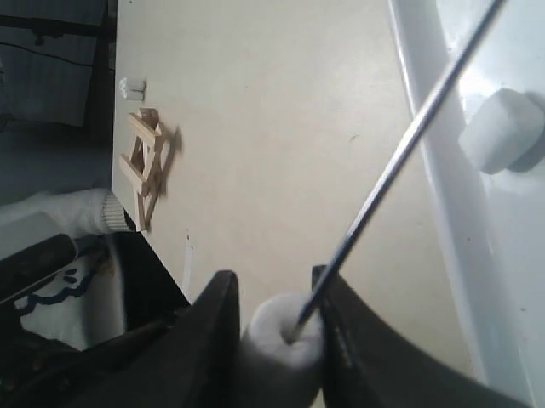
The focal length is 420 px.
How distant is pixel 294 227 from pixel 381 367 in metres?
0.219

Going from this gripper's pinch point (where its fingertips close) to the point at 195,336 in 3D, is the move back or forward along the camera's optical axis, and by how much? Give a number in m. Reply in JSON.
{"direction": "back", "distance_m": 0.038}

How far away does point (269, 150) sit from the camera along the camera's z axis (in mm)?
314

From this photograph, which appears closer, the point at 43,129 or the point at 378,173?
the point at 378,173

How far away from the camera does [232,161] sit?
0.365 meters

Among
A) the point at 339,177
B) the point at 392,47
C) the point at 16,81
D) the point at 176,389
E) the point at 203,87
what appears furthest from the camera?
the point at 16,81

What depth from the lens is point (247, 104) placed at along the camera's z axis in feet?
1.119

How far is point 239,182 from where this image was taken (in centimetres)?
35.5

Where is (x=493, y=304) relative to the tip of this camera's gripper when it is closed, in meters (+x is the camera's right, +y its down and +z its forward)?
(0.086, 0.013, 0.046)

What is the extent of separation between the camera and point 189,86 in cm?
44.7

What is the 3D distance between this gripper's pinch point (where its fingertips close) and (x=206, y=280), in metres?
0.311

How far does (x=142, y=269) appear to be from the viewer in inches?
38.38

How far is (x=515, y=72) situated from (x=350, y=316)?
0.126 meters

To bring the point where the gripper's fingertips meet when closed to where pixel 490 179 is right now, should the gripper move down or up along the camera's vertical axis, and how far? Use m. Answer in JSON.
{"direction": "up", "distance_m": 0.036}

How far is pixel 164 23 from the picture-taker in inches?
19.96

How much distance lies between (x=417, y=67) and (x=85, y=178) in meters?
1.514

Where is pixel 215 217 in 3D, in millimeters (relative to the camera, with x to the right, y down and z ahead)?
(-53, 29, 398)

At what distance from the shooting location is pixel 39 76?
1512mm

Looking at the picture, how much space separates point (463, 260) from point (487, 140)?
0.173 ft

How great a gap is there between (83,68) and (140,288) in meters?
0.955

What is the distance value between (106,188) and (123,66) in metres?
0.307

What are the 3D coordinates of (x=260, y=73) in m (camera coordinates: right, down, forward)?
(-0.009, -0.087, 0.323)

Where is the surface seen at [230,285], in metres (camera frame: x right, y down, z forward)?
(-0.010, 0.025, 0.105)

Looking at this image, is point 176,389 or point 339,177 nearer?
point 176,389

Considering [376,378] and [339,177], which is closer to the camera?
[376,378]

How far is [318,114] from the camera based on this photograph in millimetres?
264

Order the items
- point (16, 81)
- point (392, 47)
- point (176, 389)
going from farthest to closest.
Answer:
point (16, 81)
point (392, 47)
point (176, 389)
